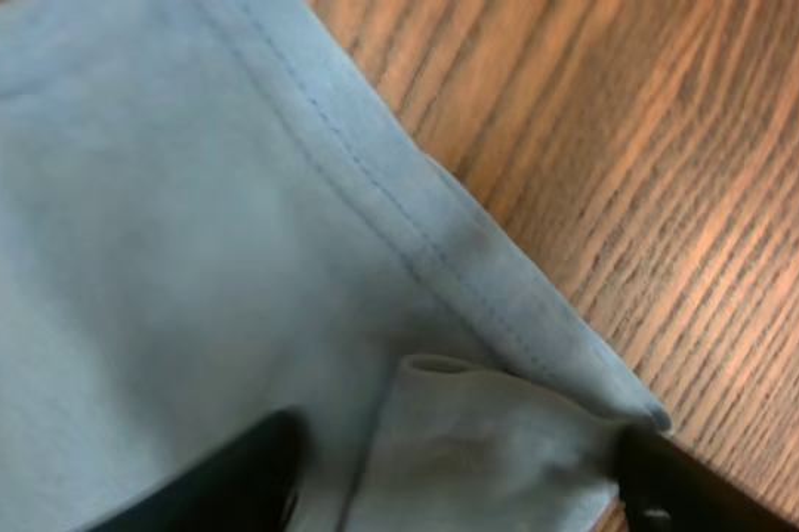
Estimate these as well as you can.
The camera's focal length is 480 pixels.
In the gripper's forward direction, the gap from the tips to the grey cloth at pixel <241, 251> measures 11 mm.
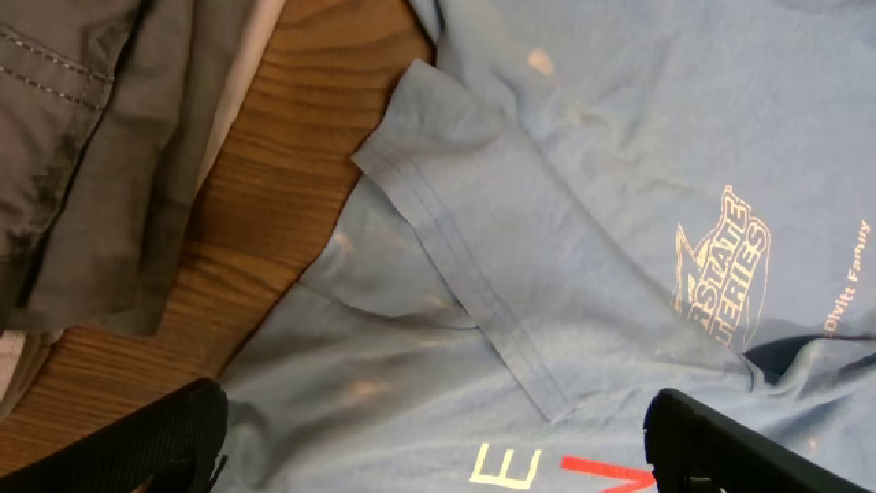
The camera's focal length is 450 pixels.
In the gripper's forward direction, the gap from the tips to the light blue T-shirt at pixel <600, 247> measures 126 mm.
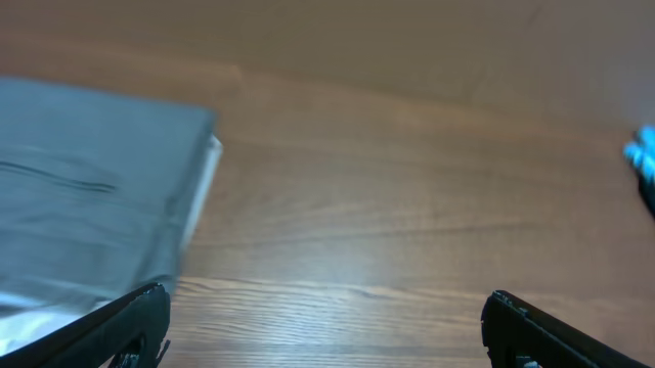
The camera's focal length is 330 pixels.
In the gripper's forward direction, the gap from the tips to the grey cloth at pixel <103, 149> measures 278 mm.
